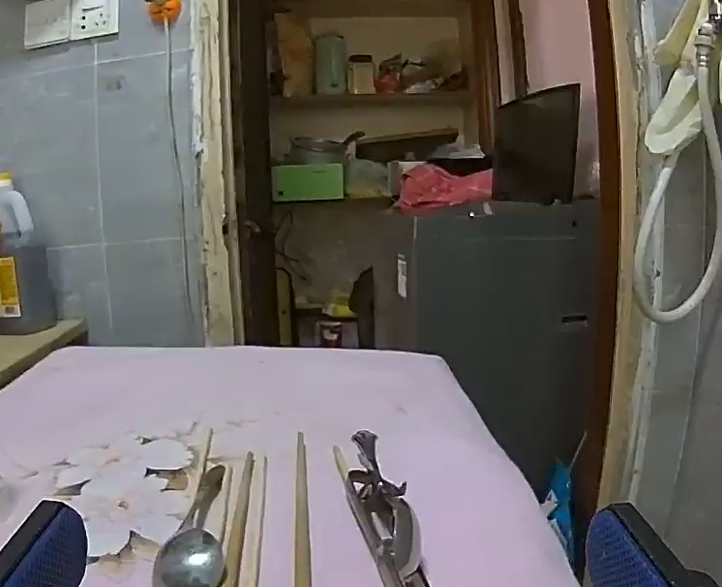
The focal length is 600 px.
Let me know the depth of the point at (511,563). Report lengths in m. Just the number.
0.27
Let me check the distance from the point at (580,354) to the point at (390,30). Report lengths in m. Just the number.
1.44
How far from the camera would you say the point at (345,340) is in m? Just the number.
1.95
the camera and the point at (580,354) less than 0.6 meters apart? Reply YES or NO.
NO
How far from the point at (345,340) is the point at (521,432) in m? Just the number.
0.74
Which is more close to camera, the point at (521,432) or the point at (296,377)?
point at (296,377)
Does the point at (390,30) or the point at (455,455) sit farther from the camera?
point at (390,30)
